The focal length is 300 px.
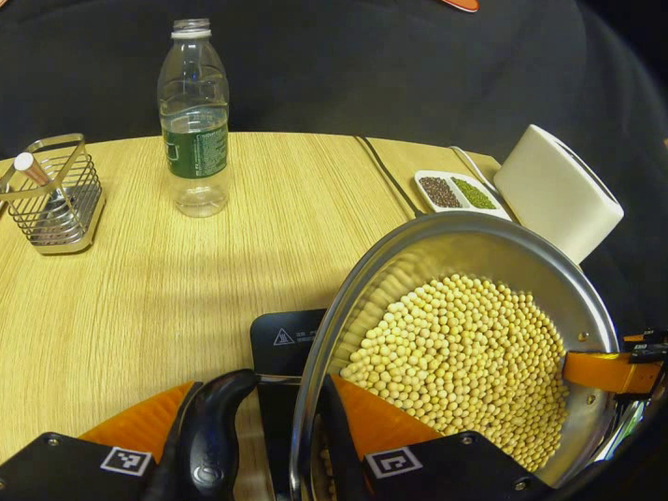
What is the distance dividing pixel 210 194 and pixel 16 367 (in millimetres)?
260

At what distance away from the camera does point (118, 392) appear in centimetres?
15.2

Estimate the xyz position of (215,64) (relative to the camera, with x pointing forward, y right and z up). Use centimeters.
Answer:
(16.3, -7.4, 15.4)

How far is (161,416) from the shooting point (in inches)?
3.35

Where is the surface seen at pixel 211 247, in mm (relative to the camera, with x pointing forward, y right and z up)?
(259, -113, 3)

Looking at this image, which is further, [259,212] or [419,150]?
[419,150]

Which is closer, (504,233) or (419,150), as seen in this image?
(504,233)

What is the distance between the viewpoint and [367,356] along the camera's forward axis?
0.166 m

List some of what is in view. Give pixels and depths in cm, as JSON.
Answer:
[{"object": "induction cooktop", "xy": [283, 338], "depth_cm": 20.5}, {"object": "pot", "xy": [461, 268], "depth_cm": 21.5}]

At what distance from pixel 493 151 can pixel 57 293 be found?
865 mm

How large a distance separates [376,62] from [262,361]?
0.502 metres

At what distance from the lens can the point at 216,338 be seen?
20.6 centimetres

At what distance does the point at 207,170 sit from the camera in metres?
0.225

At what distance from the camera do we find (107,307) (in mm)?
190

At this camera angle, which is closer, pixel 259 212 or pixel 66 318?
pixel 66 318

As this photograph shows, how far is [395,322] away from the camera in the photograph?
0.186 m

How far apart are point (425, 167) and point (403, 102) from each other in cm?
15.0

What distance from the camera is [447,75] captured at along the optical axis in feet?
1.444
